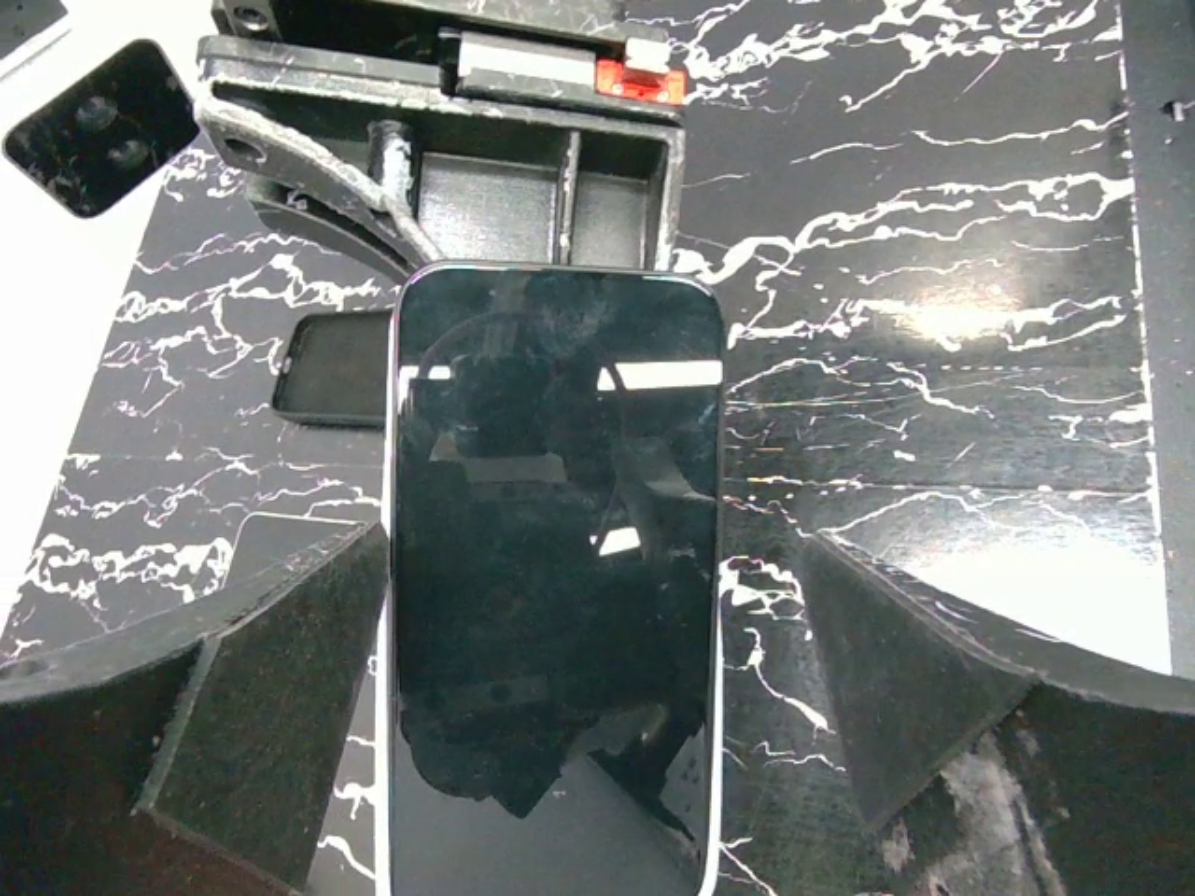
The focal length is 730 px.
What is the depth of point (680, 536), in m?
0.15
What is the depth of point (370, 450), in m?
0.44
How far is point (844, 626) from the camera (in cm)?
12.2
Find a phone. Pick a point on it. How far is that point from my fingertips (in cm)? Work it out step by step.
Where the fingertips would meet: at (590, 549), depth ≈ 14.9 cm
Phone: at (553, 658), depth ≈ 15.1 cm
Ahead = object depth - fingertip depth = 15.1 - 14.9 = 0.2 cm
Right of the fingertips ≈ -0.8 cm
Down from the fingertips ≈ 2.3 cm
Total distance = sqrt(ahead^2 + right^2 + down^2) = sqrt(0.2^2 + (-0.8)^2 + 2.3^2) = 2.4 cm
